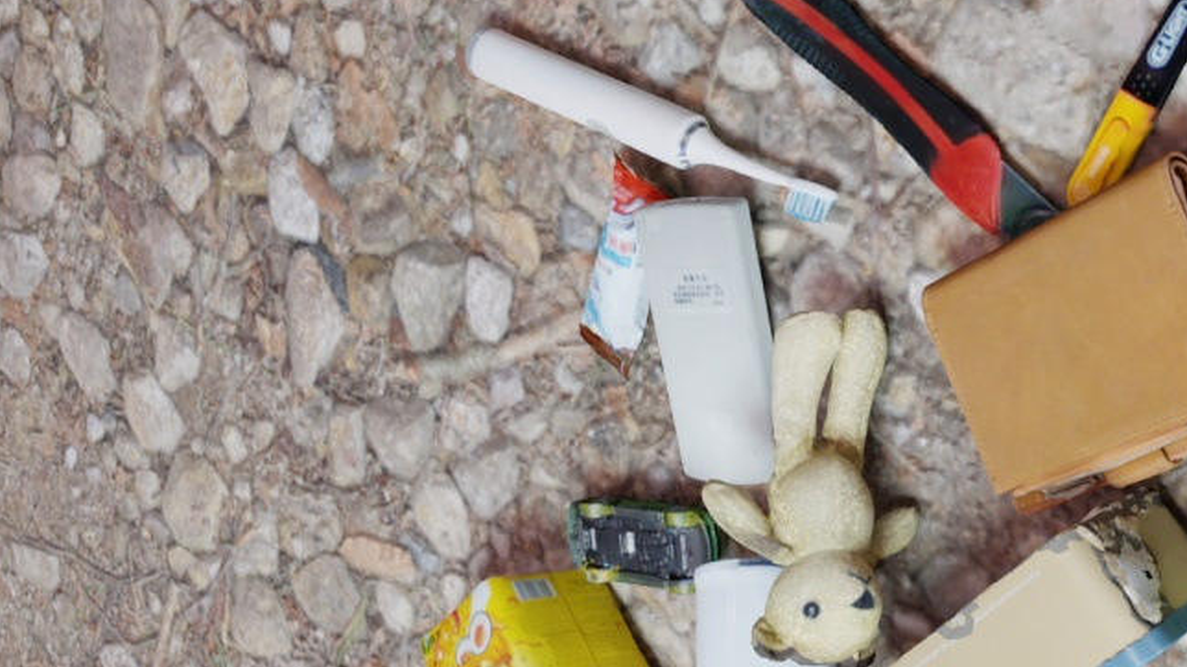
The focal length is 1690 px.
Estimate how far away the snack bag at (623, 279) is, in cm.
81.4
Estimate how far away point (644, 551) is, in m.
0.818
